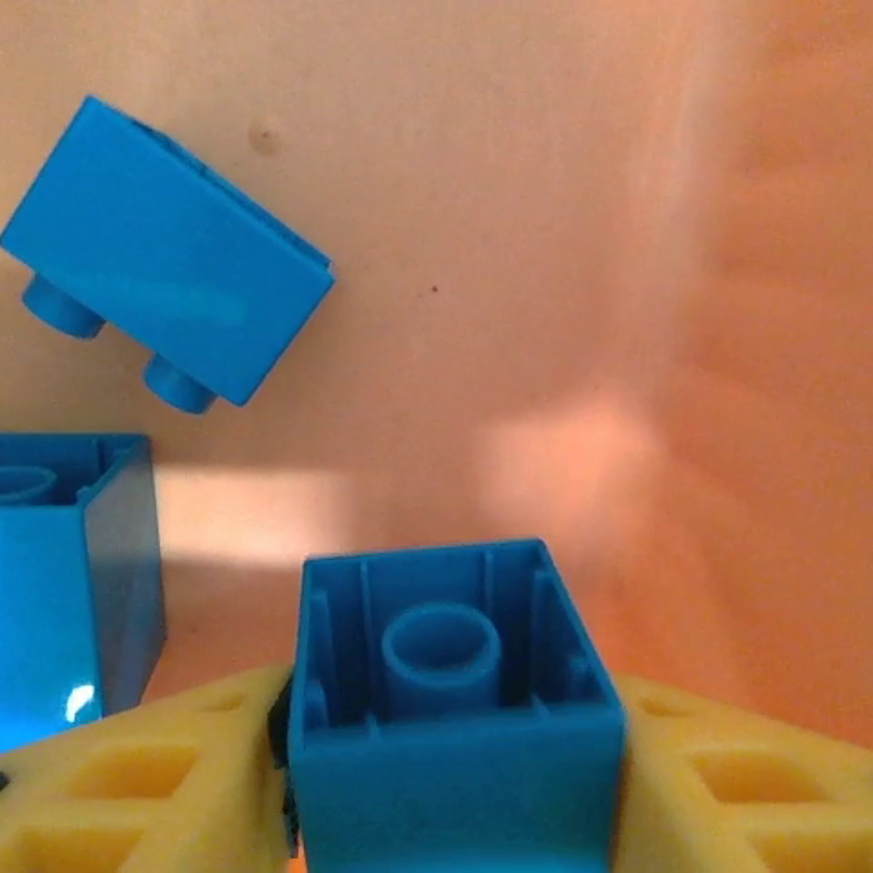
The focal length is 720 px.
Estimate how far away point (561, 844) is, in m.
0.075
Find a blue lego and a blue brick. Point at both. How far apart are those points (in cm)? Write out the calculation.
Blue lego: pixel (137, 240), depth ~ 7.7 cm
Blue brick: pixel (441, 692), depth ~ 7.7 cm
Offset in the image plane ~ 5.9 cm
Depth offset = 7.7 - 7.7 = 0.0 cm
Straight-line distance = sqrt(offset in the image plane**2 + depth offset**2) = sqrt(5.9**2 + 0.0**2) = 5.9 cm
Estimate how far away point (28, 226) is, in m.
0.075
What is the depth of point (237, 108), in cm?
10.3
